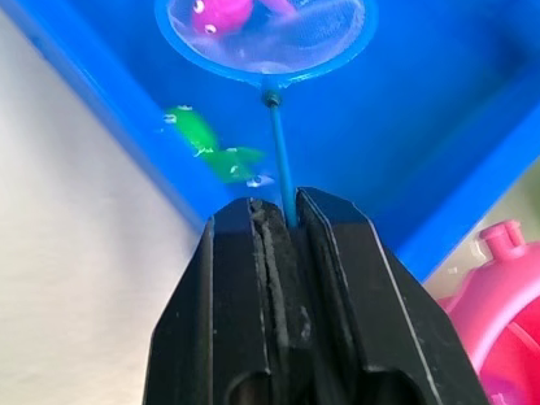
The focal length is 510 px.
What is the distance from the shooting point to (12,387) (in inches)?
7.04

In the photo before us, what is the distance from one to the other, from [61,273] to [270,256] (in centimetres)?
14.6

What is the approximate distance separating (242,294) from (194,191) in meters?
0.093

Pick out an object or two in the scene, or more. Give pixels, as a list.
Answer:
- net [266, 12]

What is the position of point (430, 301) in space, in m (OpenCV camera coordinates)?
(0.020, 0.012, 0.065)

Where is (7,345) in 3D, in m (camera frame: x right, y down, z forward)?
(-0.096, 0.053, 0.181)

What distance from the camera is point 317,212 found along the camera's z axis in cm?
7.8

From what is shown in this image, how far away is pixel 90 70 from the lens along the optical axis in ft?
0.511

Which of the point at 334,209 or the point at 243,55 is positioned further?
the point at 243,55

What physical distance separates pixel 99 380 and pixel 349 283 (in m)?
0.152

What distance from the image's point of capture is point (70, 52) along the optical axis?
0.509ft

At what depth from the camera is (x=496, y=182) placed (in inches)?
6.44

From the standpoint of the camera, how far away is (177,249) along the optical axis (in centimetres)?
20.4

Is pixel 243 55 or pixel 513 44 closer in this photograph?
pixel 243 55

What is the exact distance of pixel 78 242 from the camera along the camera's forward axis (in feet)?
0.642

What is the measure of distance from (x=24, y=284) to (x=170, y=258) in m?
0.056

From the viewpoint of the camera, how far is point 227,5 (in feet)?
0.586

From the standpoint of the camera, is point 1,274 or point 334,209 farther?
point 1,274
